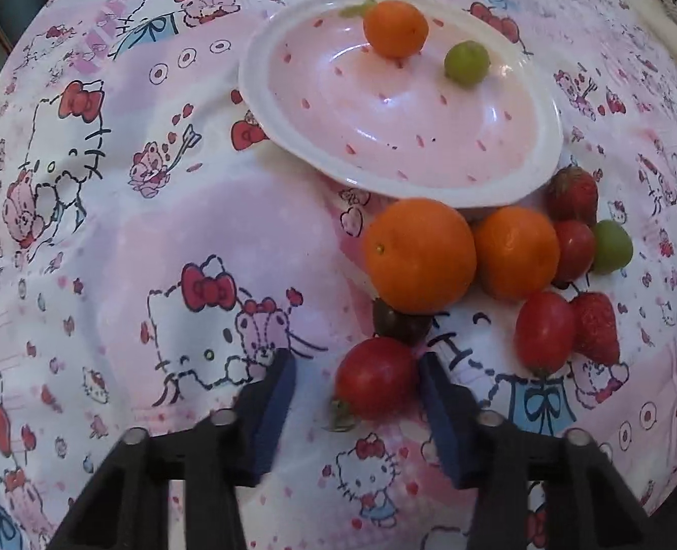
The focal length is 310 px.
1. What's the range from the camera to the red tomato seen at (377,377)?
Roughly 10.3 centimetres.
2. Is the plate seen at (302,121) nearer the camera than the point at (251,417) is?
No.
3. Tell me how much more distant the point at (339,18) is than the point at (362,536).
Roughly 8.6 centimetres.
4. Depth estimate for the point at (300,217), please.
Roughly 13.5 centimetres.
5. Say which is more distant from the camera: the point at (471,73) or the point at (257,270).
The point at (471,73).
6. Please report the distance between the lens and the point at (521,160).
Roughly 14.9 centimetres.
